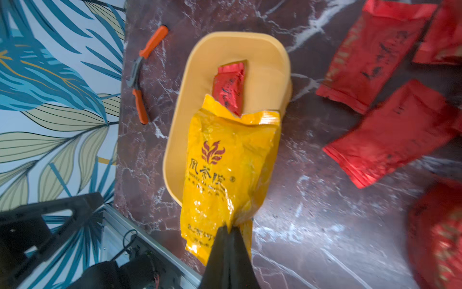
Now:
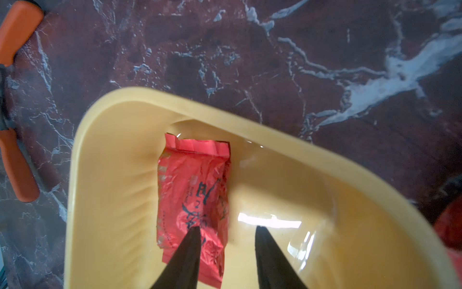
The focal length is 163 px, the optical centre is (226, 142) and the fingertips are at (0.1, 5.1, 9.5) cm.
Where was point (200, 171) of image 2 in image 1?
[230, 76]
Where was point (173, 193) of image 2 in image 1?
[218, 86]
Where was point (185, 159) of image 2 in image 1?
[224, 75]
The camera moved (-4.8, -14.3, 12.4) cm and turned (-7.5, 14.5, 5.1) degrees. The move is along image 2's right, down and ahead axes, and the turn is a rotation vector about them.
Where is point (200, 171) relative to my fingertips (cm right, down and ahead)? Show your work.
Match in image 1: (230, 76)
Lens distortion: small, but non-square pixels can throw off triangulation
Estimated depth: about 10.8 cm
Right of the camera = (x - centre x) * depth / focal length = (200 - 226) * 10.8 / 163 = -1.7 cm
Down from the camera = (y - centre y) * depth / focal length = (171 - 142) * 10.8 / 163 = 1.9 cm
From the fingertips = (right, down, depth) - fingertips = (-1.7, 1.9, 10.8) - (0.1, 5.1, 9.5) = (-1.8, -3.2, 1.3) cm
Would closing now pinch that exact spot? no
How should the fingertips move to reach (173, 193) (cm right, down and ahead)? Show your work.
Match in image 1: (218, 86)
Lens distortion: small, but non-square pixels can throw off triangulation
Estimated depth: about 11.0 cm
Right of the camera: about -3.6 cm
Down from the camera: about 3.2 cm
From the fingertips = (right, down, depth) - fingertips = (-3.6, 3.2, 11.0) - (0.1, 5.1, 9.5) = (-3.7, -1.9, 1.5) cm
Would closing now pinch that exact spot? no
